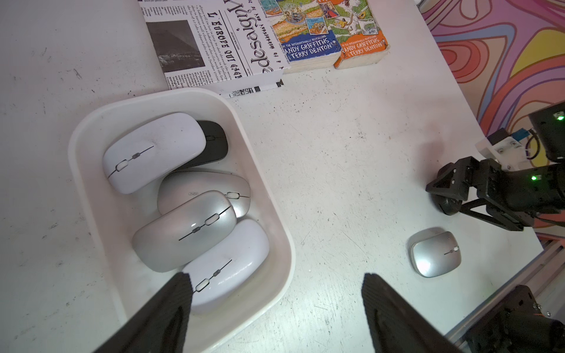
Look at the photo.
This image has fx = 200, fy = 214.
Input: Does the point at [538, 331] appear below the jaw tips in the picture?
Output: Yes
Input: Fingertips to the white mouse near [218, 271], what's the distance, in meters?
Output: Around 0.164 m
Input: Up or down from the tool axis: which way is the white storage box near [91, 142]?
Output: Up
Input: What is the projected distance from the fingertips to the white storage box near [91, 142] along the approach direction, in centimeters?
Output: Around 13.4 cm
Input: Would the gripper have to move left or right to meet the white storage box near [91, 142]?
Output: Left
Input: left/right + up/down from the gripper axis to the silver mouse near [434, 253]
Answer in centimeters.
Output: Right: 25.1 cm, down: 17.1 cm
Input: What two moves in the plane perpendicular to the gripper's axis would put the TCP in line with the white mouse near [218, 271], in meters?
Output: Left: 0.075 m, down: 0.111 m
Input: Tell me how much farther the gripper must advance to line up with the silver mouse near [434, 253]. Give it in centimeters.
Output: Around 17.5 cm
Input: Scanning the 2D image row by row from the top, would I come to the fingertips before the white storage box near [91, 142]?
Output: No
